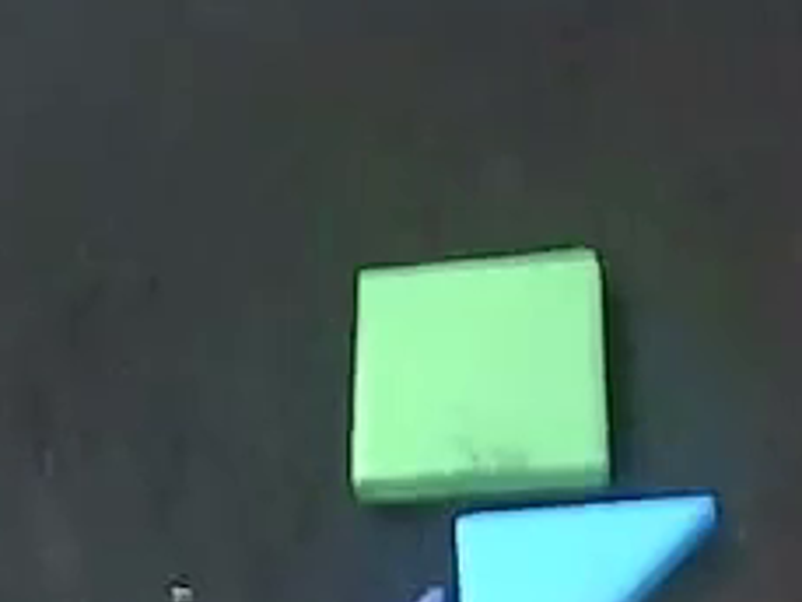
the green square physical width:
34 mm.
